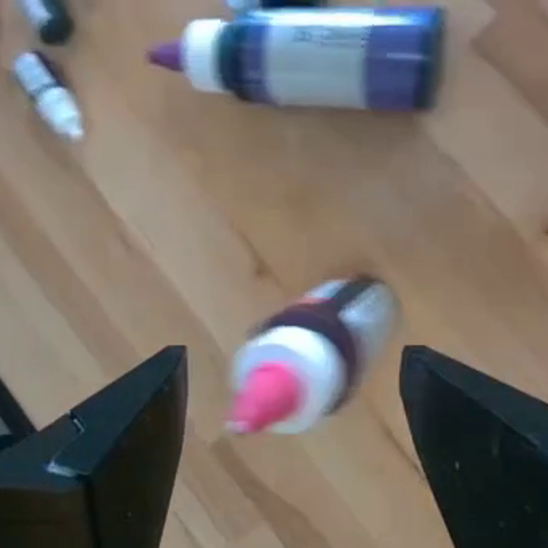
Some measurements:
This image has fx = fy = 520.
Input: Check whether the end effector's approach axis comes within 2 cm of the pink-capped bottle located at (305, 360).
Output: Yep
